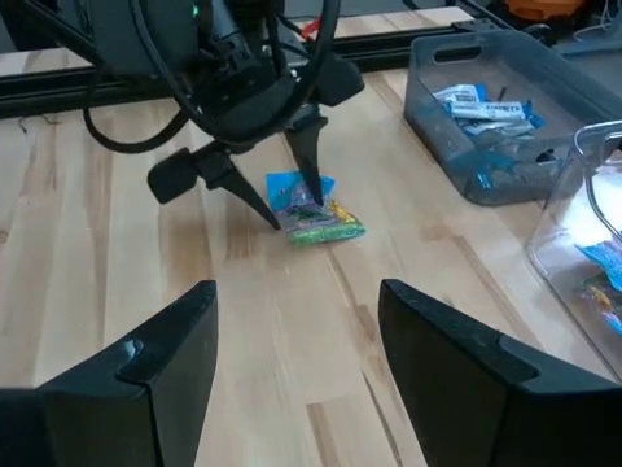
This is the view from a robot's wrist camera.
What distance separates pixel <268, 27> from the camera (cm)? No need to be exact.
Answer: It's roughly 28 centimeters from the lens.
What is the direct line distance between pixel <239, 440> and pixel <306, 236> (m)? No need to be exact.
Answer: Around 0.17 meters, point to point.
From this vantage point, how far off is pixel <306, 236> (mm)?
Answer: About 363 millimeters from the camera.
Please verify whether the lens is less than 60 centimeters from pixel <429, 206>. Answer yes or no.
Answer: Yes.
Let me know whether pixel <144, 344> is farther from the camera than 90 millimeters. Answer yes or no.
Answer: No.
